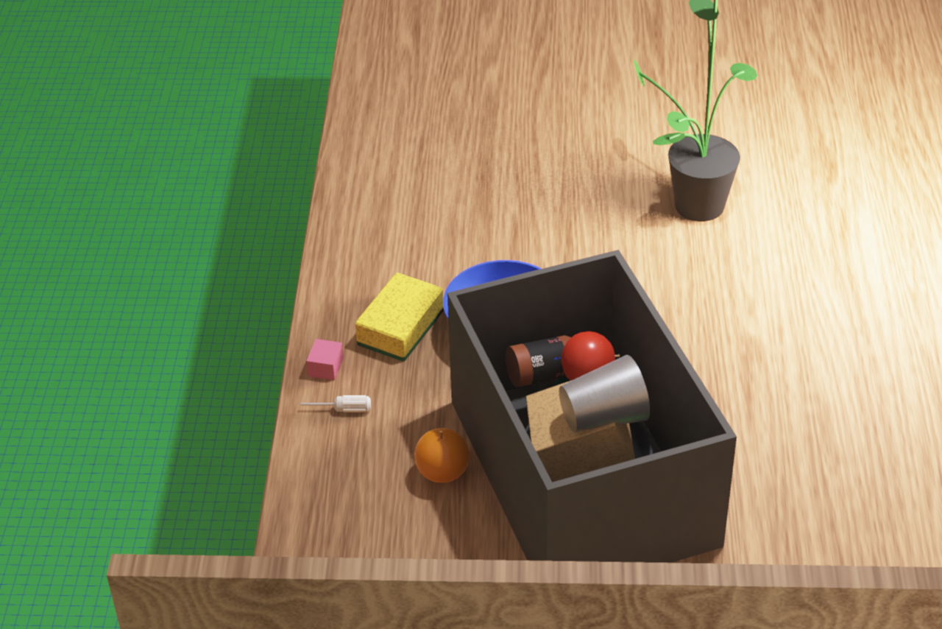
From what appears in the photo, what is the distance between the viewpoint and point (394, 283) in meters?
2.127

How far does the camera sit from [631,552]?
1822 millimetres

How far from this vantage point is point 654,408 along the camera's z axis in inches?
76.95

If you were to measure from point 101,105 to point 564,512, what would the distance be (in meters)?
2.030

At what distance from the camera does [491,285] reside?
1924 mm

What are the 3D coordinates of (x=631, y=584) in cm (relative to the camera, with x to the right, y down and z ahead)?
(11.5, 19.2, 126.9)

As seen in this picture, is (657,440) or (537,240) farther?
(537,240)

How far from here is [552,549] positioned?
1.773m

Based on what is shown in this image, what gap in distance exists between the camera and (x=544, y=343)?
6.393ft

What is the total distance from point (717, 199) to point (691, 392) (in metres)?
0.466

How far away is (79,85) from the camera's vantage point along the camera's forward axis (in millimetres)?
3551

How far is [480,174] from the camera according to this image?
2336mm

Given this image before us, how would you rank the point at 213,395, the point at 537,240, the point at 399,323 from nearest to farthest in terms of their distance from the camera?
1. the point at 399,323
2. the point at 537,240
3. the point at 213,395

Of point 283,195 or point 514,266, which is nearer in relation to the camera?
point 514,266

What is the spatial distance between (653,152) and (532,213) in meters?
0.205

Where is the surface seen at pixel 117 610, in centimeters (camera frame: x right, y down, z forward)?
(-26.1, 21.8, 131.2)

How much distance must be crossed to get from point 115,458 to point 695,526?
126.3cm
